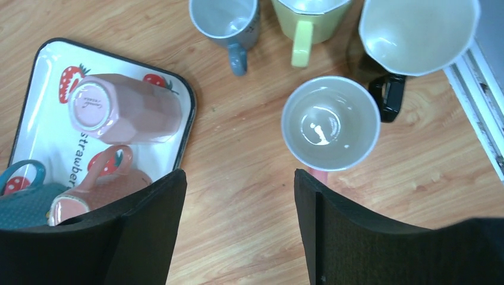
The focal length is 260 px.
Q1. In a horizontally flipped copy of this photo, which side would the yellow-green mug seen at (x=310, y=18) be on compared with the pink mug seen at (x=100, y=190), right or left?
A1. left

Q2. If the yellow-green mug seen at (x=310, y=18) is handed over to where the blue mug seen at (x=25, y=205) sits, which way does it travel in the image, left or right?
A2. left

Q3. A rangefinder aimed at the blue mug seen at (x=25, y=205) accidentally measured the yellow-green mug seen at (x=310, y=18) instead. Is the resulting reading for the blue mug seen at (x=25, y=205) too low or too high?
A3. too low

